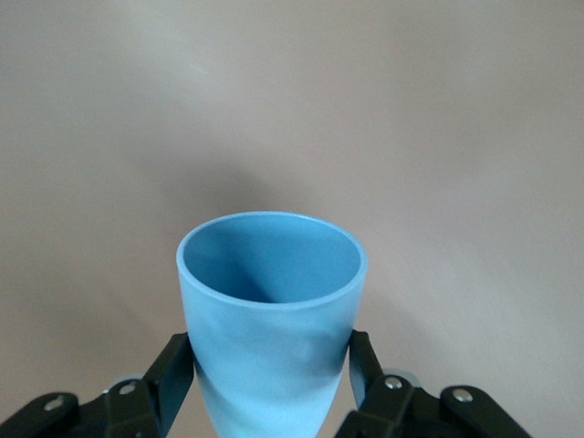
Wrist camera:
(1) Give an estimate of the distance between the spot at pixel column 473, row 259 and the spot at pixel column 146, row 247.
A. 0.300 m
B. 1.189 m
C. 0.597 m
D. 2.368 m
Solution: A
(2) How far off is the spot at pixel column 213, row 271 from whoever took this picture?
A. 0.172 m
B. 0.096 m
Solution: A
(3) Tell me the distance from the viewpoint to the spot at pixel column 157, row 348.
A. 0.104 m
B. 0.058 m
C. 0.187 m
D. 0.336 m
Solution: D
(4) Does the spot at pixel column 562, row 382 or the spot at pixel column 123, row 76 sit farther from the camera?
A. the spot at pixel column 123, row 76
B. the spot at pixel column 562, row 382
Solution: A
